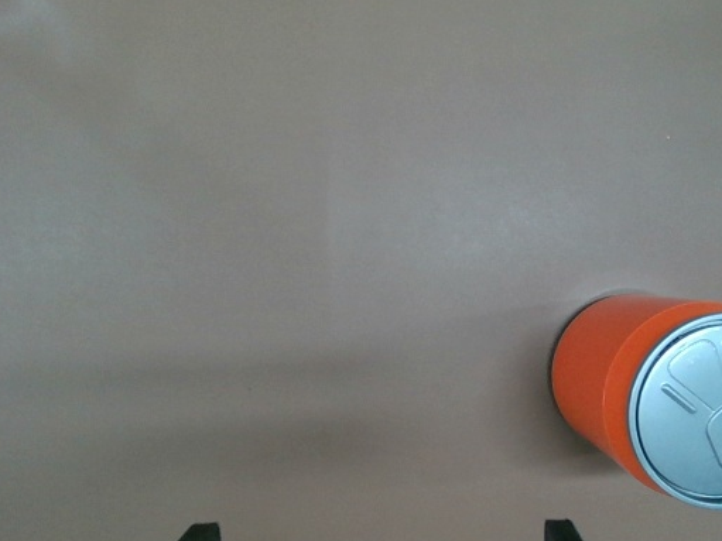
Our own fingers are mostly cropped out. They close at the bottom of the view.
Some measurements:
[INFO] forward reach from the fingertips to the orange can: 0.284 meters
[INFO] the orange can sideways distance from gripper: 0.241 meters to the right
